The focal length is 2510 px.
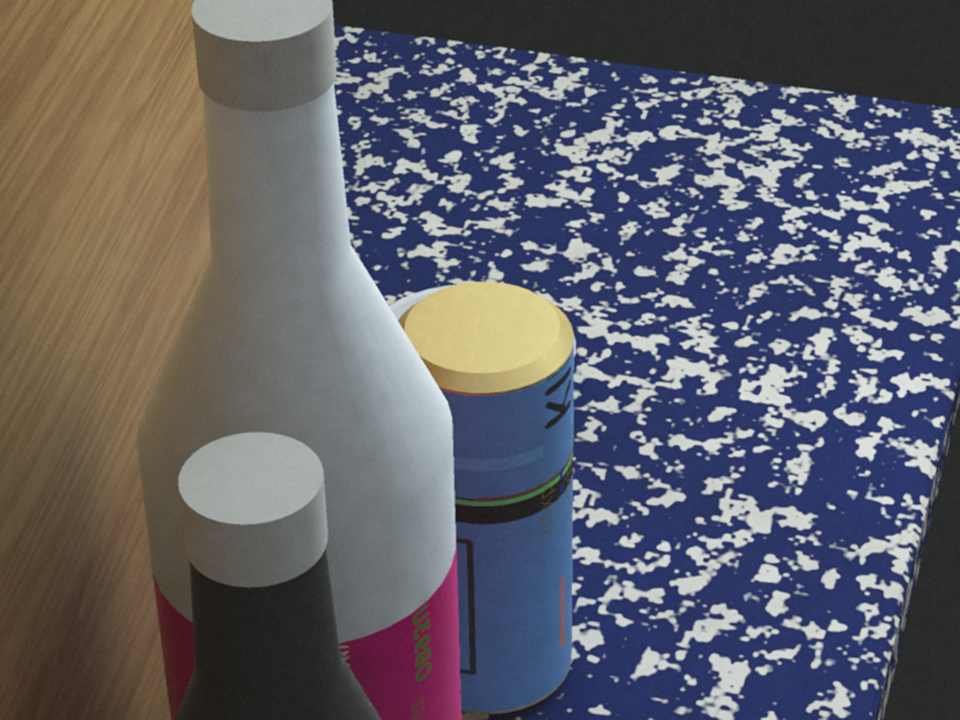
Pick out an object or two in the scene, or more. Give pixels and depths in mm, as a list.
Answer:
- can [506, 483]: 727 mm

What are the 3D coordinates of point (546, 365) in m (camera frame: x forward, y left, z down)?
(0.713, -0.019, 0.002)

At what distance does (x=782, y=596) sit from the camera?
0.829m

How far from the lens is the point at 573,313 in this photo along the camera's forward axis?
959mm

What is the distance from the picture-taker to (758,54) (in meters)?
2.325

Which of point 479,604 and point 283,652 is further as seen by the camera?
point 479,604

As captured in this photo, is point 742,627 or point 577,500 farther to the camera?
point 577,500

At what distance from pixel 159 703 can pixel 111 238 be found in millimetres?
155

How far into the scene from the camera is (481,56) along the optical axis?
111.8 cm

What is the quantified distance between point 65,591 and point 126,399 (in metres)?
0.061

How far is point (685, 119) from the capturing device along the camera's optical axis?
107.2cm

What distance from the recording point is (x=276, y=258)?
1.822 ft

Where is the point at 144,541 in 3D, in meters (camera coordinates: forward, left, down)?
(0.689, 0.092, 0.050)

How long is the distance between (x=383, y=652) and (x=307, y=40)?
158mm

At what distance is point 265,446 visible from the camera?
0.527 meters

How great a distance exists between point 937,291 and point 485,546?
0.976ft

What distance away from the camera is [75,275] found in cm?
60.7

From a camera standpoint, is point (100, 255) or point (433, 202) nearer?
point (100, 255)
